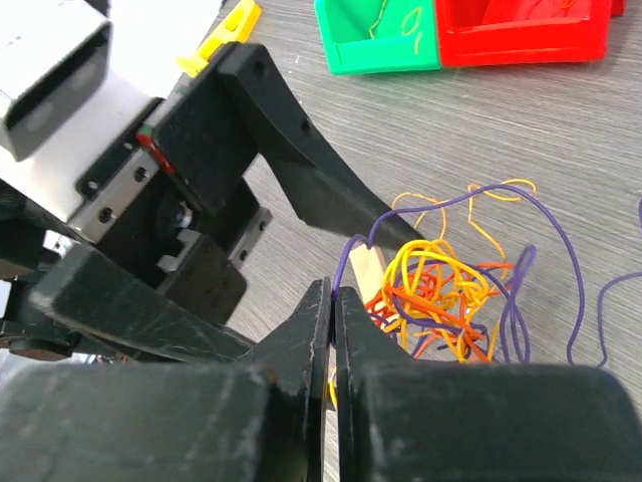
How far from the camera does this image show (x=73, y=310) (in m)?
0.135

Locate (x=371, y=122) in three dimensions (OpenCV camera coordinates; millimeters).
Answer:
(50, -115, 419)

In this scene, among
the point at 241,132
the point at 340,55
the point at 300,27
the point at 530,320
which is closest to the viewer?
the point at 241,132

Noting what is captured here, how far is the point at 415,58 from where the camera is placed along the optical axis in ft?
1.191

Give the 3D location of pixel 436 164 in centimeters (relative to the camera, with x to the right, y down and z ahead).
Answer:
(9.8, -6.5, 36.1)

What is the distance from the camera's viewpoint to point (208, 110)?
6.98 inches

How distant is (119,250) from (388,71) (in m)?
0.306

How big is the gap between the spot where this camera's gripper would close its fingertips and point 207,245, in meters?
0.074

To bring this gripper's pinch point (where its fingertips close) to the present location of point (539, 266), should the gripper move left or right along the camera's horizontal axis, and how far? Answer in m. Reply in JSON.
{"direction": "right", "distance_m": 0.145}

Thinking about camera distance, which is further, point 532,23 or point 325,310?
point 532,23

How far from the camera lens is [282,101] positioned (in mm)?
187

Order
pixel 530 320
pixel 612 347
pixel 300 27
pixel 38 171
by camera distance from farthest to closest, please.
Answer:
1. pixel 300 27
2. pixel 530 320
3. pixel 612 347
4. pixel 38 171

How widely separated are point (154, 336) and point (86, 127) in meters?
0.075

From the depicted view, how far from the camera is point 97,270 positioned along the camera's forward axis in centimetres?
13.9

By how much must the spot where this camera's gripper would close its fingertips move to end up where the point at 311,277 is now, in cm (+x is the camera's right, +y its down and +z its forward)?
(-1.2, 1.6, 25.3)

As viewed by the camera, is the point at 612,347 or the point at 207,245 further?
the point at 612,347

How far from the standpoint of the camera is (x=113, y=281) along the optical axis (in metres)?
0.143

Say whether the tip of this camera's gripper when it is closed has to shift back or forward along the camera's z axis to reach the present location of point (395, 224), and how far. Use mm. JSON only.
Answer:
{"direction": "forward", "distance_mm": 53}

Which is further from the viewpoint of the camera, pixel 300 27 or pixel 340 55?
pixel 300 27

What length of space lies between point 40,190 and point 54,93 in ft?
0.111

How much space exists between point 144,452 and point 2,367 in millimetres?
879

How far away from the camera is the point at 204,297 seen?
20.4cm

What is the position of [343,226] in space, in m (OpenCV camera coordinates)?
(0.012, -0.007, 0.222)

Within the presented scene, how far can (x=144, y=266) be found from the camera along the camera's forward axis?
7.18 inches

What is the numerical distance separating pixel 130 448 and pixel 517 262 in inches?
11.97

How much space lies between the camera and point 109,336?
0.470 feet

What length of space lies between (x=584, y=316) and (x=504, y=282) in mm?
54
